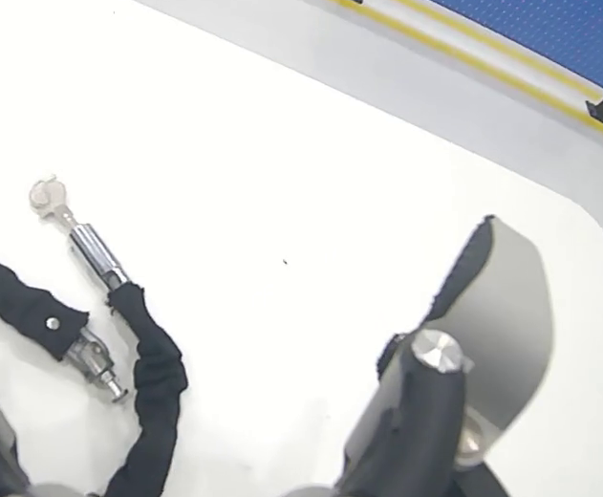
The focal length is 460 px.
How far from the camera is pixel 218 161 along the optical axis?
0.360m

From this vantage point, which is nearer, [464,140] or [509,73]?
[464,140]

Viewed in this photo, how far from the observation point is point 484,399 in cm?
9.6

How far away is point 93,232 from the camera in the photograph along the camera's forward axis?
0.889ft

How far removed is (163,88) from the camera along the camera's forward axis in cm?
37.3

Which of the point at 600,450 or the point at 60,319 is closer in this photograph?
the point at 60,319

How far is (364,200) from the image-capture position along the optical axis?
412 millimetres

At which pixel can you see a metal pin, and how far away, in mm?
(94, 362), 238 mm

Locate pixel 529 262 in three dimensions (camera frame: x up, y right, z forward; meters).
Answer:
(-0.003, 0.045, 0.105)

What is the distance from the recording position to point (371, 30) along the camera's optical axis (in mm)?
2198

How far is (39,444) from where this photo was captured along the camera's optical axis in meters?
0.211

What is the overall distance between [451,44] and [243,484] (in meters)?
2.507

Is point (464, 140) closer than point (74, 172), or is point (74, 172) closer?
point (74, 172)

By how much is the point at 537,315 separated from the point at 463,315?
0.045 feet

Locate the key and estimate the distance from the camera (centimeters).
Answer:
(46, 196), 27.3 centimeters

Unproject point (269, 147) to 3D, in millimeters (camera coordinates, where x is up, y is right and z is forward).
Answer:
(86, -26, 394)

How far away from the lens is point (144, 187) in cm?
31.6

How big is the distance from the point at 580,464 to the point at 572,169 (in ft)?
7.008

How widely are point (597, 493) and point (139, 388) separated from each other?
33.7 cm
